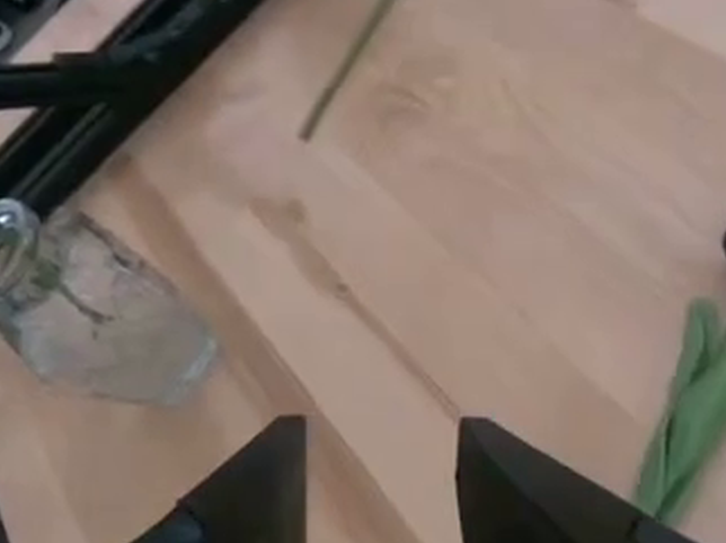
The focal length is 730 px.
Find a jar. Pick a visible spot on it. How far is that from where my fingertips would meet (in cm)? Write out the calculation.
Where the fingertips would meet: pixel (391, 439), depth ≈ 10.9 cm
Jar: pixel (93, 316), depth ≈ 30.6 cm
Forward = object depth - fingertip depth = 30.6 - 10.9 = 19.7 cm
Right of the fingertips ≈ -10.6 cm
Down from the fingertips ≈ -1.8 cm
Straight-line distance = sqrt(forward^2 + right^2 + down^2) = sqrt(19.7^2 + (-10.6)^2 + (-1.8)^2) = 22.4 cm
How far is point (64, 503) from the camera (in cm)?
39.1
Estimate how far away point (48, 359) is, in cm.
30.7
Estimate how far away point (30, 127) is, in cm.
50.0
